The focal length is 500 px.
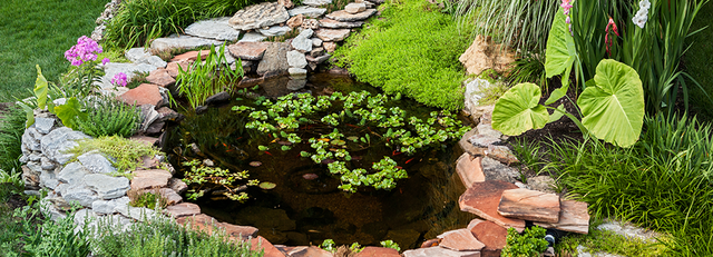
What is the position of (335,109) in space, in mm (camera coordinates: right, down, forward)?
(-234, -215, 5625)

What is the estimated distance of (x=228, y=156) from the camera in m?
4.57

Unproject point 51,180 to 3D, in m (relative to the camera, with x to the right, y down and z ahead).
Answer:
(-2.44, 0.42, 3.97)

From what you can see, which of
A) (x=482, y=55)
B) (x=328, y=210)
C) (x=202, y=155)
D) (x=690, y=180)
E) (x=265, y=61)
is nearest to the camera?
(x=690, y=180)

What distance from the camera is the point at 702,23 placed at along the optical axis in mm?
5598

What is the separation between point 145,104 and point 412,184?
9.14 ft

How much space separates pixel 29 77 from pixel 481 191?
556 cm

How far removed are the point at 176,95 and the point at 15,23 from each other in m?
3.70

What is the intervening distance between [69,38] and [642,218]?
7547mm

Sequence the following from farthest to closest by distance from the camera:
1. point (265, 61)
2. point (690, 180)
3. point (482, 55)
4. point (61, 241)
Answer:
point (265, 61) → point (482, 55) → point (690, 180) → point (61, 241)

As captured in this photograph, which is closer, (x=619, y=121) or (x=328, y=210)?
(x=619, y=121)

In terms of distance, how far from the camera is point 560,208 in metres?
3.27

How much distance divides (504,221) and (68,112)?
3.54 meters

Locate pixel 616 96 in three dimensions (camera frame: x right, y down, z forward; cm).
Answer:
(170, -21, 323)

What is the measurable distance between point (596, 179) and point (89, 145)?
12.5 feet

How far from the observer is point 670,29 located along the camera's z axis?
144 inches

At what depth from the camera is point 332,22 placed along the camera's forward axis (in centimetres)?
728

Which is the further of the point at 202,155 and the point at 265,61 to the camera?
the point at 265,61

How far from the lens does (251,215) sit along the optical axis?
3.74m

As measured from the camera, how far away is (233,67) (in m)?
6.66

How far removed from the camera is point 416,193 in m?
4.05

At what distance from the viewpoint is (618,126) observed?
3184 millimetres

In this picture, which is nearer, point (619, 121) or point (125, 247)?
point (125, 247)
